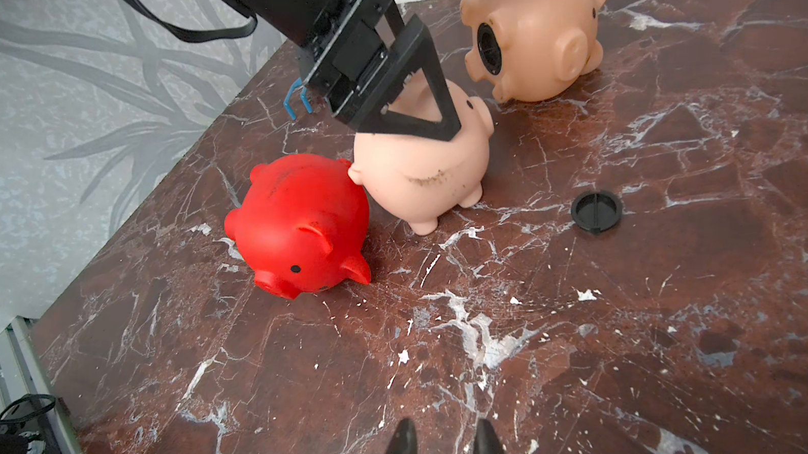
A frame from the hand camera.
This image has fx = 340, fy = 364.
[request] What offset, measured in the gripper's frame, separates the fingertips from the tan piggy bank located at x=535, y=30 (centimeters)? A rough figure will do.
[reply] 7 centimetres right, 10 centimetres up, 26 centimetres forward
[request] Measured only along the gripper's pointing direction, how far away from the fingertips is the red piggy bank located at x=296, y=226 (centimeters)? A rough figure will do.
[reply] about 17 centimetres
[request] Can you see if the loose black plug is left of the fingertips? Yes or no?
[reply] no
[request] What's the z-distance of the loose black plug from the camera (centimeters)? A rough figure will do.
[reply] about 27 centimetres
[request] Which way should the end effector shift to line up with the red piggy bank located at x=296, y=226, left or right?
[reply] left
